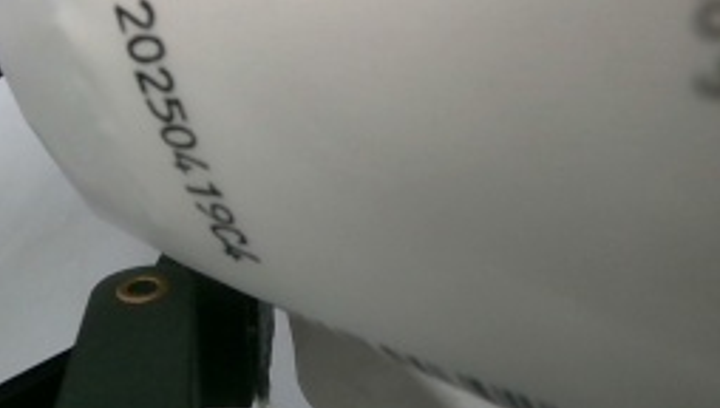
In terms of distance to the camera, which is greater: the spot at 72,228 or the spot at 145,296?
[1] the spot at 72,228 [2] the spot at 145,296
1
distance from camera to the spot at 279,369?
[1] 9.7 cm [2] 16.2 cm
2
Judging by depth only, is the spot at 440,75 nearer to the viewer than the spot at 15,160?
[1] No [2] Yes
2
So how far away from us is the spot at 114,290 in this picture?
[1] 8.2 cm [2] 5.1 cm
1
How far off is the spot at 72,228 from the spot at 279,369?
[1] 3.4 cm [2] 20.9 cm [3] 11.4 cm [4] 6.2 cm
3
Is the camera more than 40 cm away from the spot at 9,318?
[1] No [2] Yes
1
